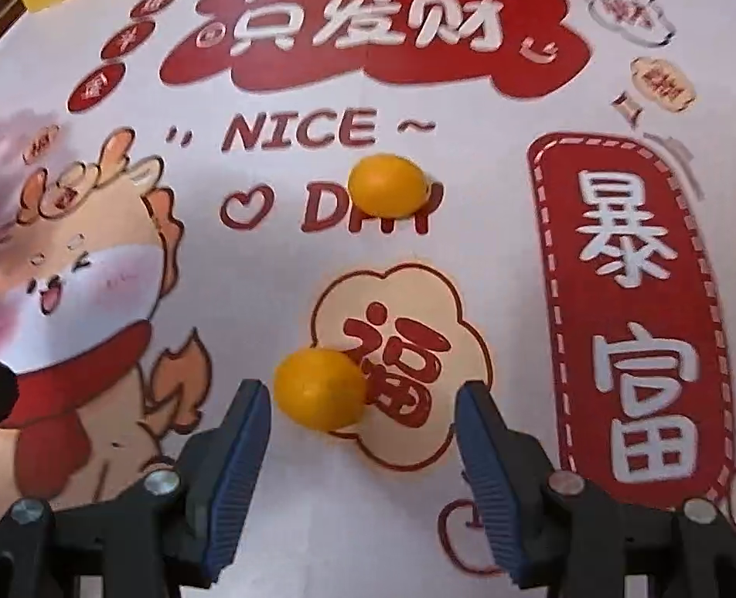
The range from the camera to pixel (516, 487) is 8.1 centimetres.
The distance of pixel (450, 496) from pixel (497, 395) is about 4.5 centimetres.
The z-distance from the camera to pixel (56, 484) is 18.4 centimetres.
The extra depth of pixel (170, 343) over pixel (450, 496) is 3.9 centimetres.
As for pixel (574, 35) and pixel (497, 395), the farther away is pixel (574, 35).
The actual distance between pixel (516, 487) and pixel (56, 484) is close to 21.6 centimetres.
